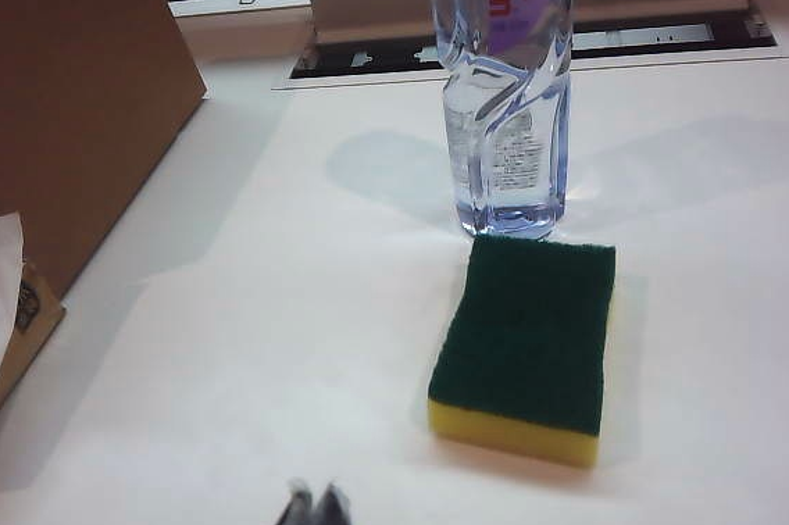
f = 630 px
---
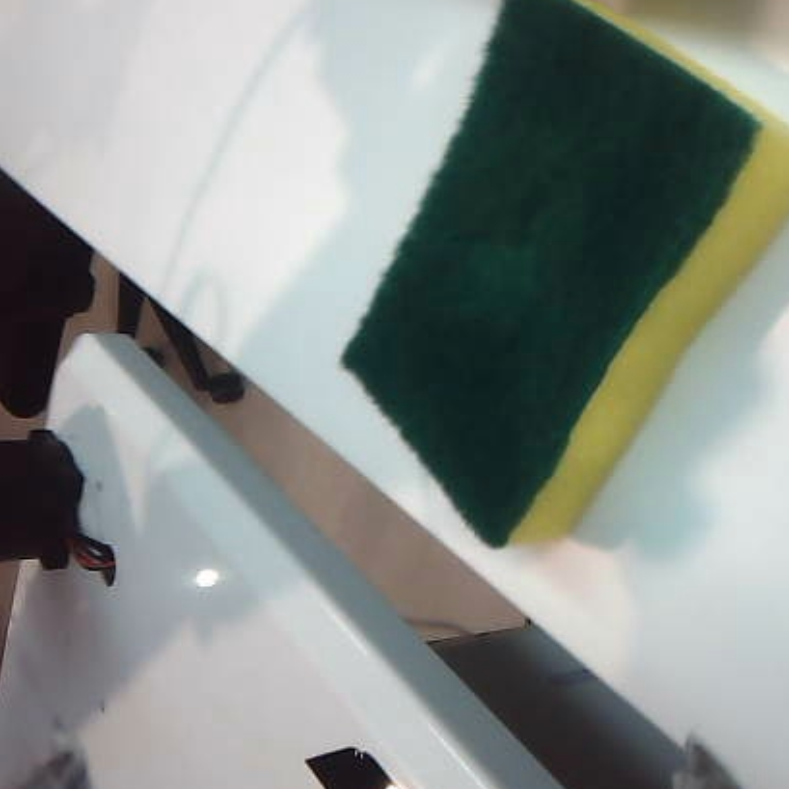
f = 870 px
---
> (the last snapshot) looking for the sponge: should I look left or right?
Right.
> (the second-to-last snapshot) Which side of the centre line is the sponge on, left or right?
Right.
